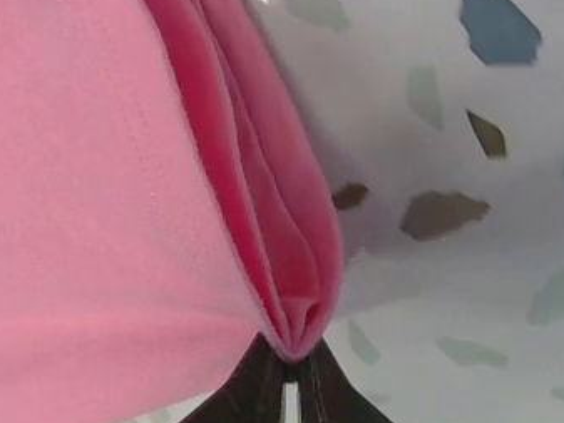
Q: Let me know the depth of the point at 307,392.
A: The camera is 4.0 inches from the point at 307,392.
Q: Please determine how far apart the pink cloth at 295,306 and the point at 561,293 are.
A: approx 2.5 inches
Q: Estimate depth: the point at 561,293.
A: Its depth is about 6.0 inches.
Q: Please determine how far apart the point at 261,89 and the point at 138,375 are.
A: Roughly 3.5 inches in a straight line.
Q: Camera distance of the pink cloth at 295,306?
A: Looks like 5.6 inches.
